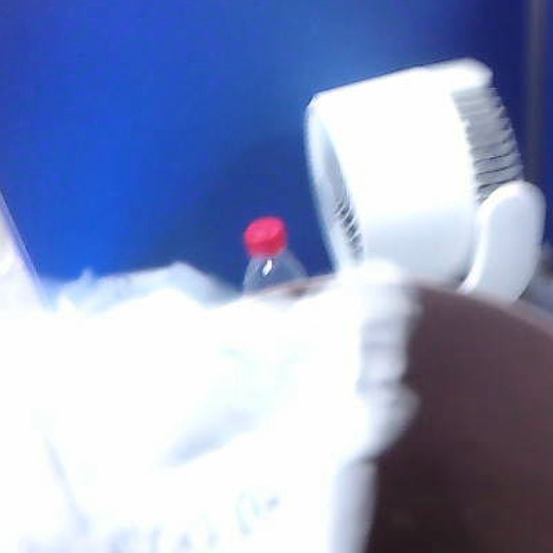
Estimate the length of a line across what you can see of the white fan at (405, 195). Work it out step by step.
True size ~ 19.2 cm
Edges: (320, 214), (521, 171)
Size in the image = sqrt((521 - 320)**2 + (214 - 171)**2) = 206 px
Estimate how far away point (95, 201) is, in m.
0.677
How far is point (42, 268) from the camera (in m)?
0.701
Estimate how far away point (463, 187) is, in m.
0.510
